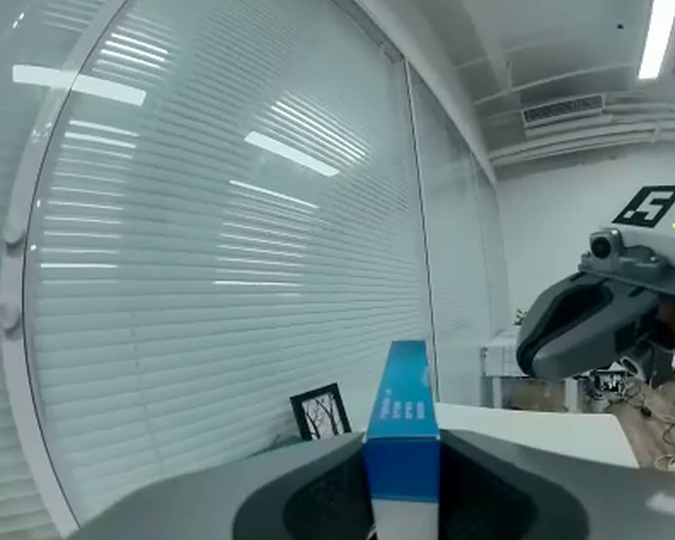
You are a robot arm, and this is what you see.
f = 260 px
What distance is pixel (311, 193) from the camera at?
0.636 metres
Measure the straight-line distance from pixel (213, 150) to pixel (369, 130).
0.570 metres
0.32 metres: is pixel (213, 150) farther than that from the camera? Answer yes or no.
Yes
Identify whichever of pixel (394, 235) and pixel (605, 416) lies farther from the camera.
Pixel (394, 235)
pixel (481, 266) further than 0.8 metres from cam
Answer yes or no.
Yes
Quick one: depth of pixel (369, 130)?
0.861 metres
Please tell me the depth of pixel (287, 242) as seen from the camera.
0.569 metres
